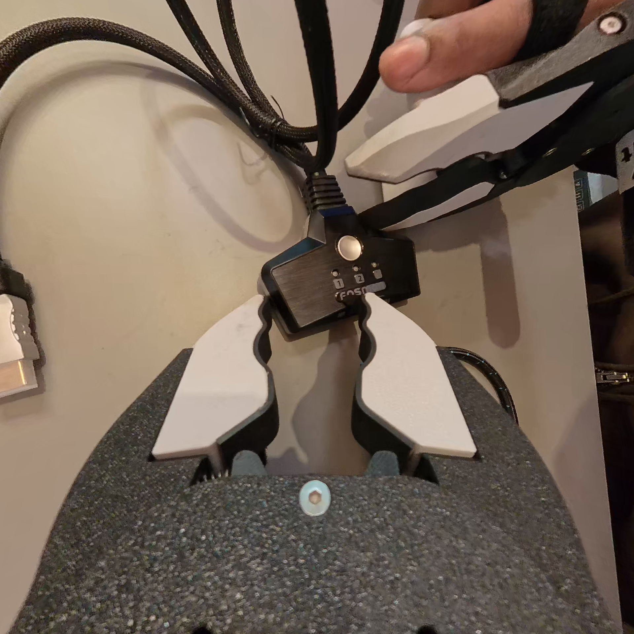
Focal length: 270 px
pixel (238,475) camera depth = 2.2 inches
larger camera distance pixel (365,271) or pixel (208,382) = Pixel (365,271)
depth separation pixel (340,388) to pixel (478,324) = 1.9 inches
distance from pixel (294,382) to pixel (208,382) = 2.8 inches
